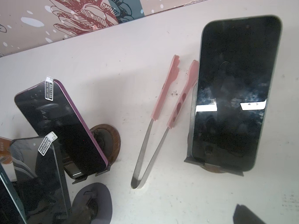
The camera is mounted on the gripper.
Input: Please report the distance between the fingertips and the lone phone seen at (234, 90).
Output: 130 mm.
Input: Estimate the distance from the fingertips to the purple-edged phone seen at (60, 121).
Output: 199 mm.
